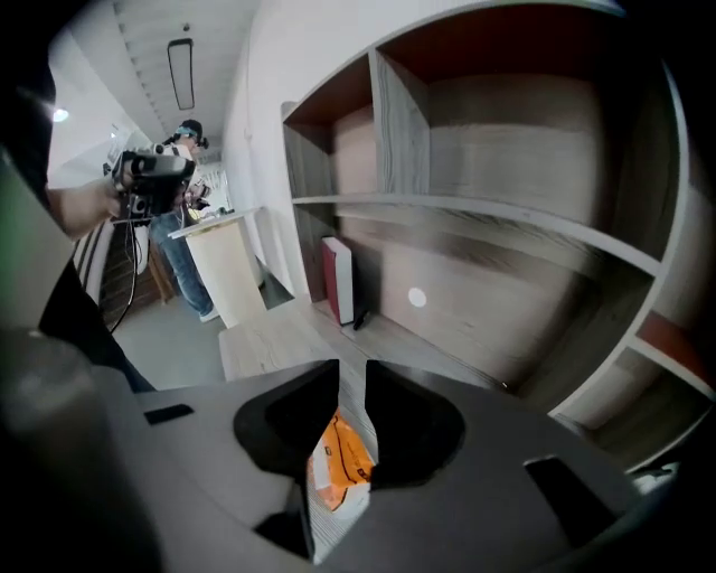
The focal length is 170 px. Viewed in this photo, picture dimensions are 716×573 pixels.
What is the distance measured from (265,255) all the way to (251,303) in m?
0.827

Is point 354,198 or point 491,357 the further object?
point 491,357

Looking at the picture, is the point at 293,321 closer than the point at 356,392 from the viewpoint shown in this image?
No

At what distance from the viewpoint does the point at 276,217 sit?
94.5cm

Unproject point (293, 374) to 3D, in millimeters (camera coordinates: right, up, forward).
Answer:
(-30, -45, 74)

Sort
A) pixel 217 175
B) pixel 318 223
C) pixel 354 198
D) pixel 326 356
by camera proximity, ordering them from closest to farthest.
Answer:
pixel 354 198
pixel 326 356
pixel 318 223
pixel 217 175

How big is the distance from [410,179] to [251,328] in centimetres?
57.4

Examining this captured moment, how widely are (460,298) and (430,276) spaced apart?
0.078 m

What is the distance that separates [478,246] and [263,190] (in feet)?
4.180

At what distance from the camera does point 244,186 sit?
1.481m

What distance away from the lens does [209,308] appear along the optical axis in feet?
3.666

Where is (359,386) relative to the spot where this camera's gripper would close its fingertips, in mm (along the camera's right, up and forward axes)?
(16, -170, 219)

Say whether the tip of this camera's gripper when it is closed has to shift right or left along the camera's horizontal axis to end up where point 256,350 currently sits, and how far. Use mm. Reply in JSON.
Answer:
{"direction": "left", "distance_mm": 264}

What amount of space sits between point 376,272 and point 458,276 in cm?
22.2

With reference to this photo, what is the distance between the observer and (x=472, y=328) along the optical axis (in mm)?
308

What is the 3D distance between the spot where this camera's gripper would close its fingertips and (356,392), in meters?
0.273

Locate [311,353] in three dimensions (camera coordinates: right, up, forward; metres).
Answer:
(-0.112, -0.182, 0.405)

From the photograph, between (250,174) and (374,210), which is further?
(250,174)

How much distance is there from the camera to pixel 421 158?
23.1 centimetres

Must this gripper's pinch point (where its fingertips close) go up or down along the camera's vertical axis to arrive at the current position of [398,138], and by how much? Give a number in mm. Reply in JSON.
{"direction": "up", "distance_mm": 252}

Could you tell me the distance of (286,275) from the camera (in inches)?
46.98

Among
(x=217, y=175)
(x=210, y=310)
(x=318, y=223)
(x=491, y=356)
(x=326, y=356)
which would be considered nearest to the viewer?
(x=491, y=356)

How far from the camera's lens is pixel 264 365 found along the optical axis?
0.369m

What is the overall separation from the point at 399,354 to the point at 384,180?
1.217 feet

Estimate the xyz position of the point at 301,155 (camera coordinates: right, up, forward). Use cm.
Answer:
(-14.5, 34.1, 37.9)

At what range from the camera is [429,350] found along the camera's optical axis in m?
0.389

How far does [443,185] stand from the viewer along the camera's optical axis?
0.822 ft
